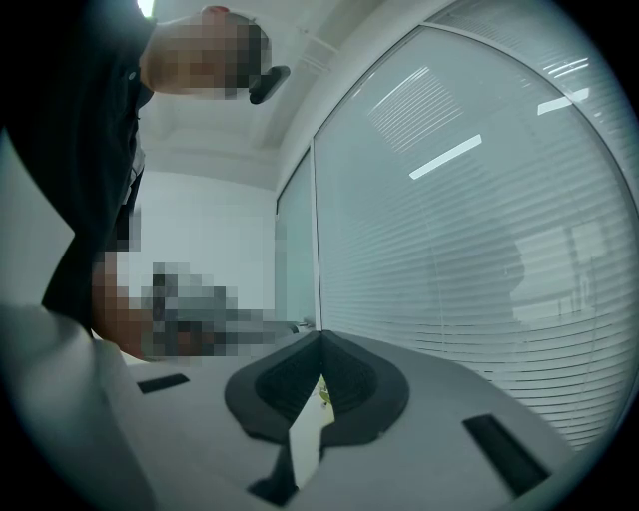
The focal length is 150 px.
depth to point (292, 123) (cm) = 169.5
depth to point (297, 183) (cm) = 126.1
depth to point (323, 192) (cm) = 83.1
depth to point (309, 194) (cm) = 102.2
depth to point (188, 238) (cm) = 124.6
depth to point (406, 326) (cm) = 38.1
